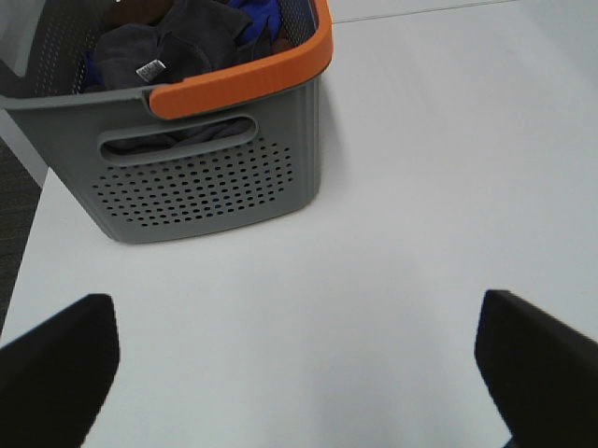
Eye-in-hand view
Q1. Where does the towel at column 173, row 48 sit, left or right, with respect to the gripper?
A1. left

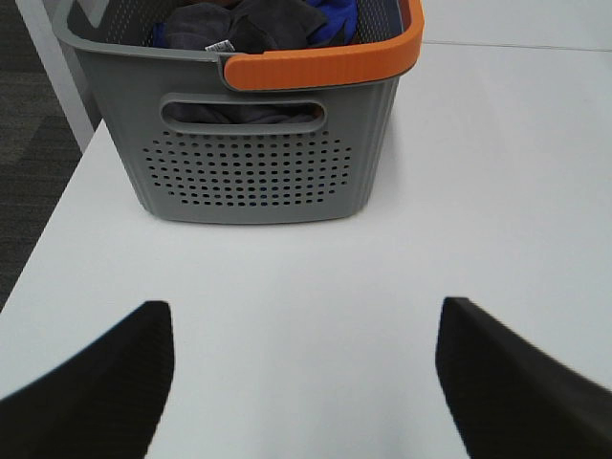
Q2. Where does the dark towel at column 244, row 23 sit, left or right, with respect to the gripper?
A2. left

